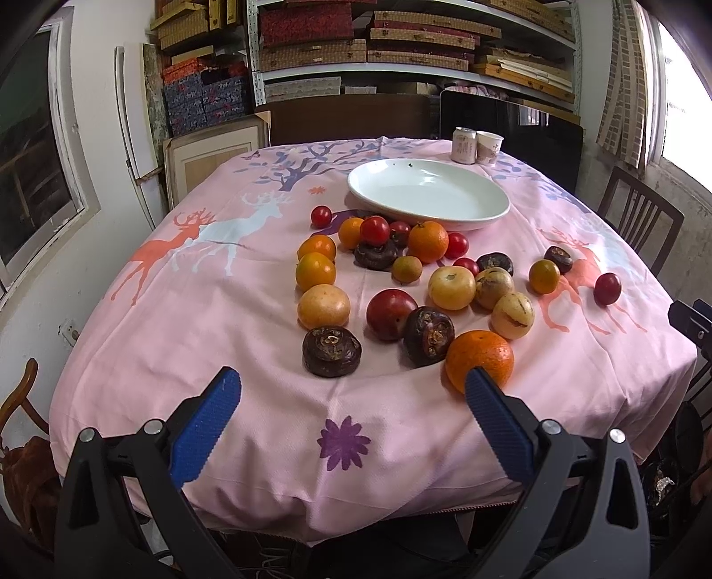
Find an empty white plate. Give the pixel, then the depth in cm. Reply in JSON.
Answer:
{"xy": [427, 193], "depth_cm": 42.5}

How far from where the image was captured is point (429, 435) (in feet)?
0.467

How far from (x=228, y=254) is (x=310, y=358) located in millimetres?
199

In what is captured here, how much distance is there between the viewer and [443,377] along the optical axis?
175 millimetres

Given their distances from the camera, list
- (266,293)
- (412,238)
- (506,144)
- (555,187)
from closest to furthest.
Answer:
1. (266,293)
2. (412,238)
3. (555,187)
4. (506,144)

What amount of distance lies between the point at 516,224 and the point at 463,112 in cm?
111.0

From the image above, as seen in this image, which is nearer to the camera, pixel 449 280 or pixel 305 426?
pixel 305 426

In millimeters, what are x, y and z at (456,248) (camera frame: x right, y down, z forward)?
(117, -51, 290)

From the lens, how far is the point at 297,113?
1.158 metres

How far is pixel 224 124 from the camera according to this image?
44.42 inches

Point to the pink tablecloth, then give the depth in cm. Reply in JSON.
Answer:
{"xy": [249, 321], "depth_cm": 23.4}

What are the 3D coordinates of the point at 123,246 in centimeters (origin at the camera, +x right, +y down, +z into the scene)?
(-114.6, -23.3, 100.3)

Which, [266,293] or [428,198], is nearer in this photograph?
[266,293]

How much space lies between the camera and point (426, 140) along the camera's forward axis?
756 millimetres

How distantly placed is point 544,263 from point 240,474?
0.328 meters

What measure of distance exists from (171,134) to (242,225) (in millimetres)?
1534

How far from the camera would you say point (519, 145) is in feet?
3.690

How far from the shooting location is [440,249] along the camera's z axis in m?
0.275

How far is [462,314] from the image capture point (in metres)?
0.234
